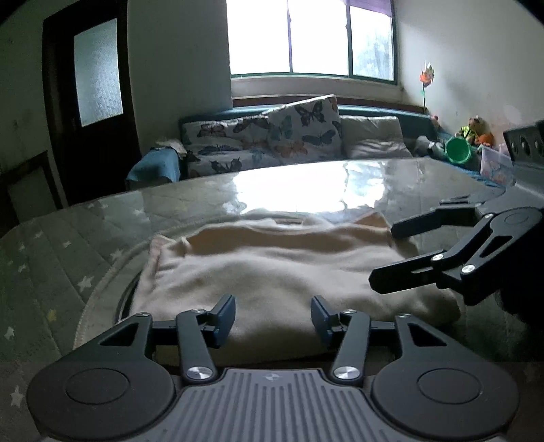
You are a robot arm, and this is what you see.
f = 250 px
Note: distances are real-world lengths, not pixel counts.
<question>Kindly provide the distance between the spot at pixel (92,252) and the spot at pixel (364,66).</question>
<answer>294.9 cm</answer>
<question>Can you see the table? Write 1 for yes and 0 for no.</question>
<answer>1</answer>
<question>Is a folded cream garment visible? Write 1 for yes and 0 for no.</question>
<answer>1</answer>
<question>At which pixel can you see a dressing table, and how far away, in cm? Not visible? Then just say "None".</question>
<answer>None</answer>
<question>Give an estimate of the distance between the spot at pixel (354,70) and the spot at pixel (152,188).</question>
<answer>267.2 cm</answer>
